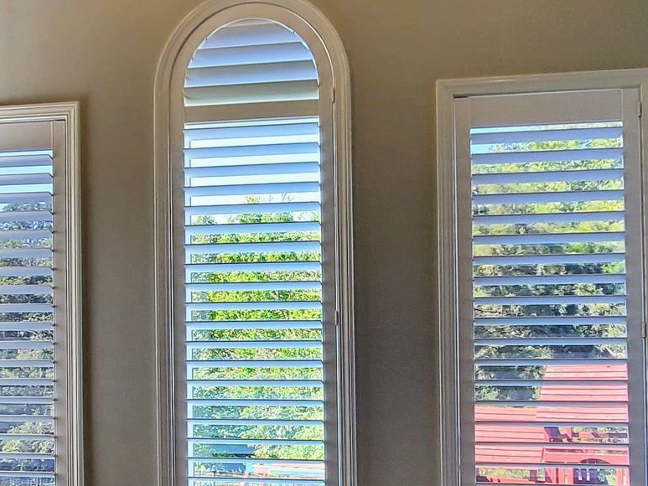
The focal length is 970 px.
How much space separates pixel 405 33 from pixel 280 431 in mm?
1632

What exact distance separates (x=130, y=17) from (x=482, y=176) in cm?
156

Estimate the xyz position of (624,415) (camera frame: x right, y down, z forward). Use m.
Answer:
(1.08, 0.64, 3.76)

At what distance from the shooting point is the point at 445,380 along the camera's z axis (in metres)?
3.82

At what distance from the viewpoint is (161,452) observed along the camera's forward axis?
12.7ft

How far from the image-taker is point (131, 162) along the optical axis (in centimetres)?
398

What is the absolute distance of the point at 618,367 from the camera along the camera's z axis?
378 cm

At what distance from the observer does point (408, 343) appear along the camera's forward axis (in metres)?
3.86

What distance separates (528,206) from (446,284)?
41 cm

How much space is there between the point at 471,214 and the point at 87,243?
1533mm

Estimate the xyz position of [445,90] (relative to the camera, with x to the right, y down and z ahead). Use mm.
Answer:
(447, -576, 3906)

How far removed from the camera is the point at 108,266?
396 centimetres

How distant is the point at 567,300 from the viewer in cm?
380

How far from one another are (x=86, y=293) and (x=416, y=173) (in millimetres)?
1409

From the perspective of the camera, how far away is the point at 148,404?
3897 mm

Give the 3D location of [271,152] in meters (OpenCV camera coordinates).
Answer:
(-0.22, -0.36, 3.92)

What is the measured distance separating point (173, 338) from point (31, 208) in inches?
32.3

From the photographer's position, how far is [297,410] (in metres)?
3.82
